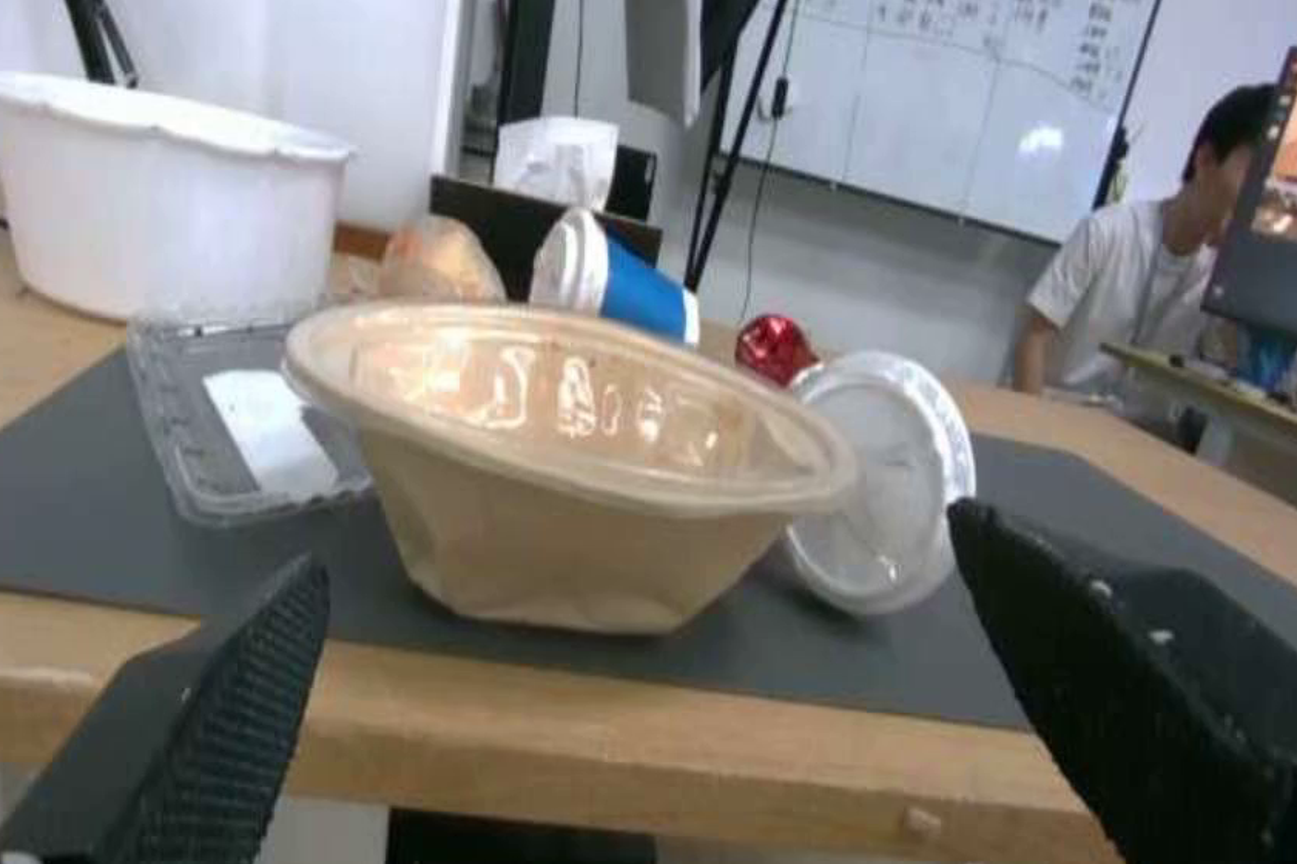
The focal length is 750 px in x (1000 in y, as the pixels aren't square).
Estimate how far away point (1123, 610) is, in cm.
8.2
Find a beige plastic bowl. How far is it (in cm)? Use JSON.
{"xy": [579, 472], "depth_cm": 19.8}
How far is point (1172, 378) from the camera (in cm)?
138.8
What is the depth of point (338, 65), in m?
0.690
